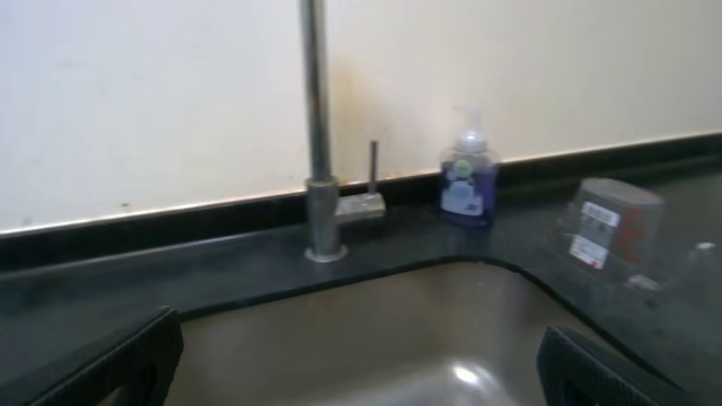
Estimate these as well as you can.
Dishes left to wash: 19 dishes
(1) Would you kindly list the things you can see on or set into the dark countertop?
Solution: I can see a metal sink, a metal faucet with a lever, a purple pump bottle, and a clear container with white labels.
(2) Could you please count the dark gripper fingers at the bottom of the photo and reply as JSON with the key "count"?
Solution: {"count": 2}
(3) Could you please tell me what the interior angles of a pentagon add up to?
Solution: The interior angles of a pentagon add up to 540 degrees.
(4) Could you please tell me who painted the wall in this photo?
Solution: I'm sorry, but I can't tell from the photo who painted the wall.
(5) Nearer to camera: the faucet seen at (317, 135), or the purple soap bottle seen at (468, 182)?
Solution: faucet
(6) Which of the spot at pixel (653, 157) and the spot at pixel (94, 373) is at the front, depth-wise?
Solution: spot at pixel (94, 373)
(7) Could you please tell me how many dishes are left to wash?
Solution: 19 dishes
